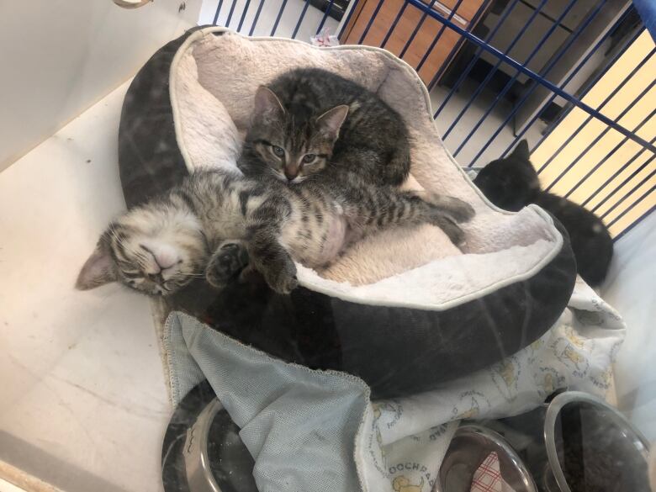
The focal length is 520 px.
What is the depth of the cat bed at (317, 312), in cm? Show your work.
Edges: (121, 103), (566, 307)
Real size ~ 39.1 cm
Size in the image = sqrt((566 - 121)**2 + (307 - 103)**2) = 490 px
Depth = focal length * real size / size in the image = 520 * 39.1 / 490 = 41.5 cm
